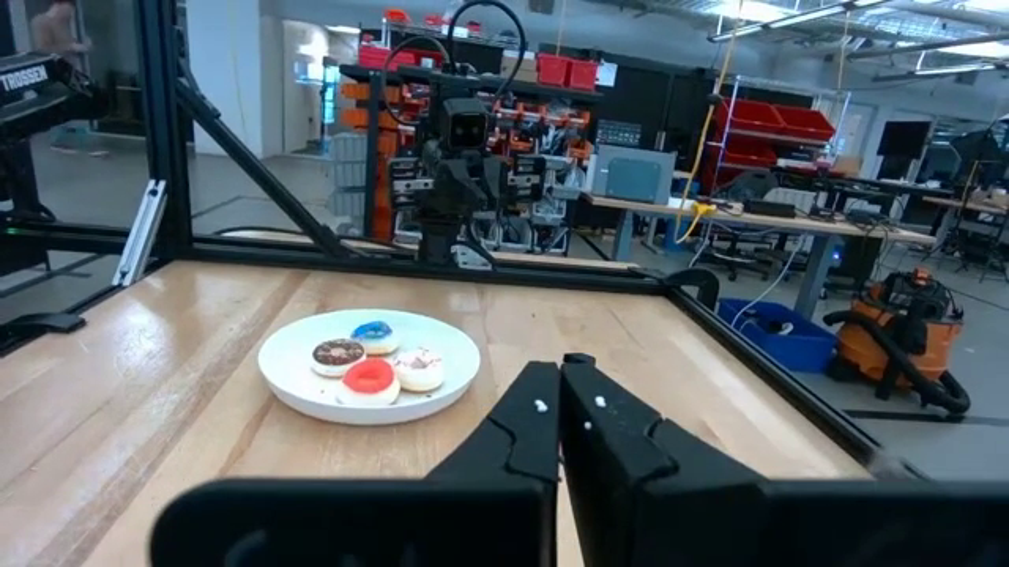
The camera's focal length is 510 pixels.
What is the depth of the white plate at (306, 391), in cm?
43.5
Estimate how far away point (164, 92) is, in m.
0.644
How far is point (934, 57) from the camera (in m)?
4.697
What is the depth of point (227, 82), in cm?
473.2
